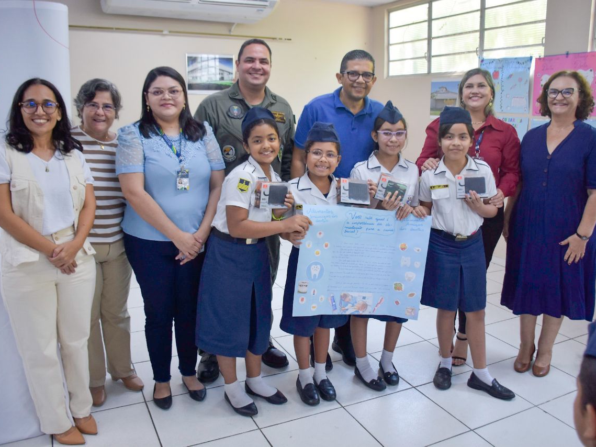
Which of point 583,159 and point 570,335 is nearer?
point 583,159

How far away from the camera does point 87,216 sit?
2.09m

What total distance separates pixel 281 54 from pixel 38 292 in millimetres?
4956

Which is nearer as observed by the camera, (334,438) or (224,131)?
(334,438)

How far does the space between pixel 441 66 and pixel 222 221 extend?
14.9 feet

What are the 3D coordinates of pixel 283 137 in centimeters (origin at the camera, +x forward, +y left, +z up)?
(270, 8, 48)

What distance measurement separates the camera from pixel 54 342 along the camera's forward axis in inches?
80.8

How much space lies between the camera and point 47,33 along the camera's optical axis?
3432mm

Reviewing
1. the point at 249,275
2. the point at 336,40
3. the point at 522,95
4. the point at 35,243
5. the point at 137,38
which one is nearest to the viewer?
the point at 35,243

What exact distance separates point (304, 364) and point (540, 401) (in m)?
1.22

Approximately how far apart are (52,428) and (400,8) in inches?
236

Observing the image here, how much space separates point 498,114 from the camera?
15.5ft

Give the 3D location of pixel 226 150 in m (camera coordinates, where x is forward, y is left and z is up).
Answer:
(2.61, 0.38, 0.39)

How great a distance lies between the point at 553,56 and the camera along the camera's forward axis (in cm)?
420

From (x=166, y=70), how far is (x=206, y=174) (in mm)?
491

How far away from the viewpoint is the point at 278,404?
8.08ft

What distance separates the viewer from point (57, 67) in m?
3.52

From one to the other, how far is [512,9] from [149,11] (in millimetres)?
3735

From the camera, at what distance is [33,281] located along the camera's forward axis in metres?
1.95

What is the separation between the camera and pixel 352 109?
259 cm

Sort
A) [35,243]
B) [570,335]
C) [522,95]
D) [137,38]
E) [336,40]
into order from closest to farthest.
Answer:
[35,243] → [570,335] → [522,95] → [137,38] → [336,40]

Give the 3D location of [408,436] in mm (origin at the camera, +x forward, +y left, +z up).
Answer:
(2212, -505, -968)

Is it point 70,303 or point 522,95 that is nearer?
point 70,303
